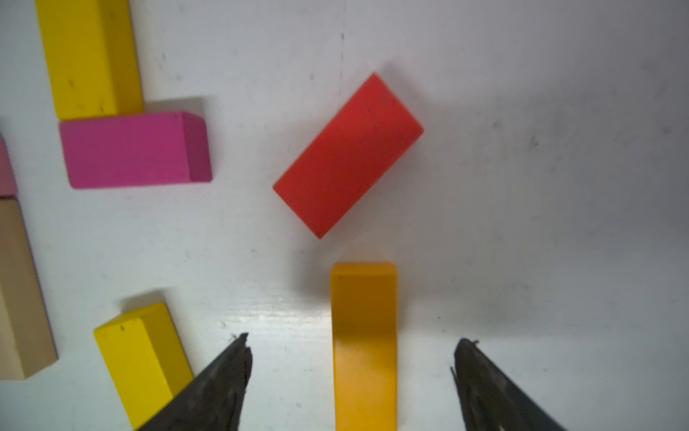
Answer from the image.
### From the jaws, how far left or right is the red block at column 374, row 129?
About 0.7 centimetres right.

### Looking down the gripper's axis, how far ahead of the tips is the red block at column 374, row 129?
Estimated 3.7 centimetres.

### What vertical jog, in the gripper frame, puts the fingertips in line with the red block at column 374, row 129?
About 7.3 centimetres up.

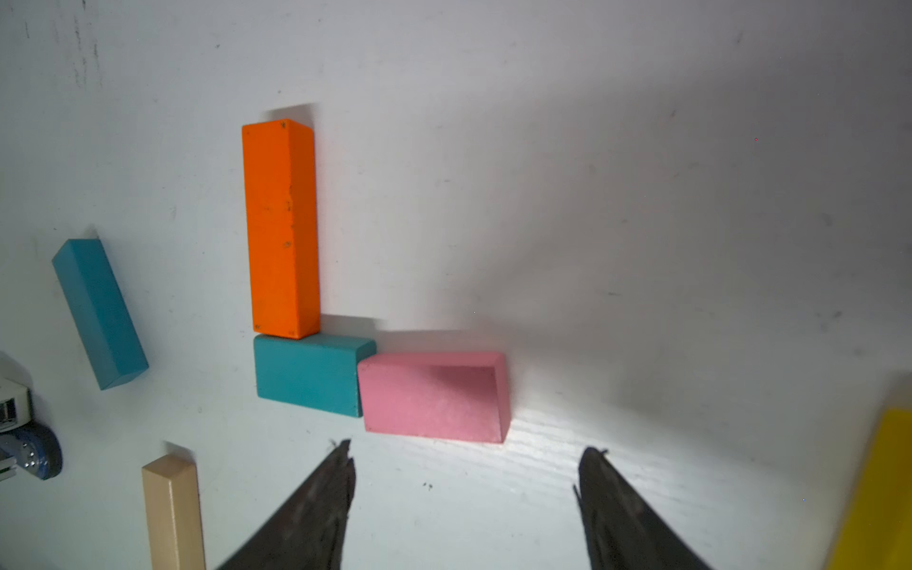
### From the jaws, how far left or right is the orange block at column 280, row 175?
About 7.9 centimetres left.

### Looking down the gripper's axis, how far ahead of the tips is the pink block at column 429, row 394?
Estimated 2.9 centimetres.

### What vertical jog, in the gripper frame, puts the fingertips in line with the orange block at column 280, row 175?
About 6.6 centimetres up.

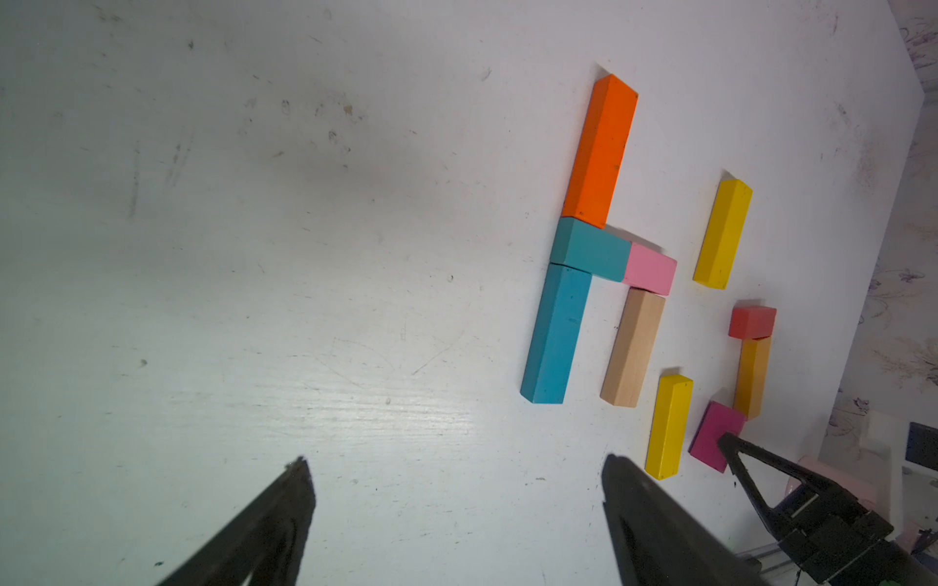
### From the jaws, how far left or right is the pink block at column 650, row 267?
About 14.4 centimetres right.

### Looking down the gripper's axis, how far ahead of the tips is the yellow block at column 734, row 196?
Estimated 23.6 centimetres.

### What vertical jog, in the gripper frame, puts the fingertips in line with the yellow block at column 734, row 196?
About 2.4 centimetres up.

